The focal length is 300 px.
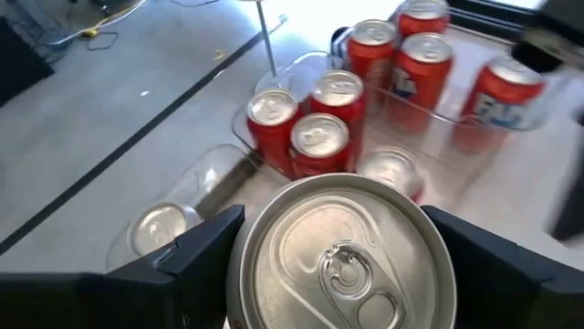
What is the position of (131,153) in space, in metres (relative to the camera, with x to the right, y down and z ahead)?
(-0.927, -0.083, 1.673)

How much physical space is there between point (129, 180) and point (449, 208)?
1.617m

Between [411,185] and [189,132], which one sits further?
[189,132]

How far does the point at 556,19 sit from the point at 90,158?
2033 millimetres

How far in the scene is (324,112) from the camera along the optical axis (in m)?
0.317

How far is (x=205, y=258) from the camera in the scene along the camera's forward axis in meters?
0.071

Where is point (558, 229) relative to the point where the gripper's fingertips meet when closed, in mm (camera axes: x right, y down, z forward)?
(132, 14, 48)

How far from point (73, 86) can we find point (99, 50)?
40.2 cm

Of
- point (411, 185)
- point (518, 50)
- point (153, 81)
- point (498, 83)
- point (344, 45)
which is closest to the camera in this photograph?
point (518, 50)

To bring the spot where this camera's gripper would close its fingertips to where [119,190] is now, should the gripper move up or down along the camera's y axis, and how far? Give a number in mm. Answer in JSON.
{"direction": "down", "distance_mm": 101}

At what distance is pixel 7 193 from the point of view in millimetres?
1643

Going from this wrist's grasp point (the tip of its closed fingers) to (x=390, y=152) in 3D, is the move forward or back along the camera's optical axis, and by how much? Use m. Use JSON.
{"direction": "forward", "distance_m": 0.159}

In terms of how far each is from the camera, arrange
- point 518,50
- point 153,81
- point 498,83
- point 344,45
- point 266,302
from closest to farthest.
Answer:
point 266,302 → point 518,50 → point 498,83 → point 344,45 → point 153,81

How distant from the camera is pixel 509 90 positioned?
31.1 centimetres

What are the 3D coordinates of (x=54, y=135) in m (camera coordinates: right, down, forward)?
(-1.525, -0.203, 1.853)

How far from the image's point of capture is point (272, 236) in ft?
0.268

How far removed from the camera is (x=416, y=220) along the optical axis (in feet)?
0.284

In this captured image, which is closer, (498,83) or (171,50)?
(498,83)

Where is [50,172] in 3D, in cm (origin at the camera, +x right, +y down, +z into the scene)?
(-140.8, 2.6, 168.5)

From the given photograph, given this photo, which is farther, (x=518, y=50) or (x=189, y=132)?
(x=189, y=132)

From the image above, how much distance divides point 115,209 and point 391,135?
1507mm

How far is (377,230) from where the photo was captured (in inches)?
3.31

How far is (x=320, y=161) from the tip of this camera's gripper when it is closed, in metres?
0.173

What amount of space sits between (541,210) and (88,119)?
2.277 meters

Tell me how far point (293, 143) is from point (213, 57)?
2.004 meters

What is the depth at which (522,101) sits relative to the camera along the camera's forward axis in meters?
0.313

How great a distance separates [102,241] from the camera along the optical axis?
1.393 m
